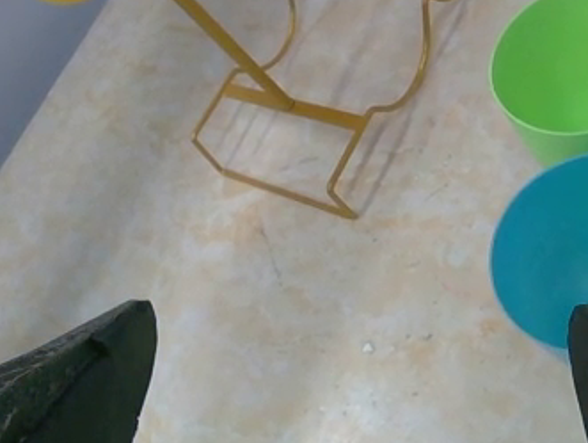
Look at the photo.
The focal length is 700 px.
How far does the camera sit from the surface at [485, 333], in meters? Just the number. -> 0.429
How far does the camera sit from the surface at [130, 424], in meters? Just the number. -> 0.142
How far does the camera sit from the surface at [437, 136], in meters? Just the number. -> 0.510
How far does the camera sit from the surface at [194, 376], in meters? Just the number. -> 0.536
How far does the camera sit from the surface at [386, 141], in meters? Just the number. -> 0.533
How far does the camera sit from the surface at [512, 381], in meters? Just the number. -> 0.407
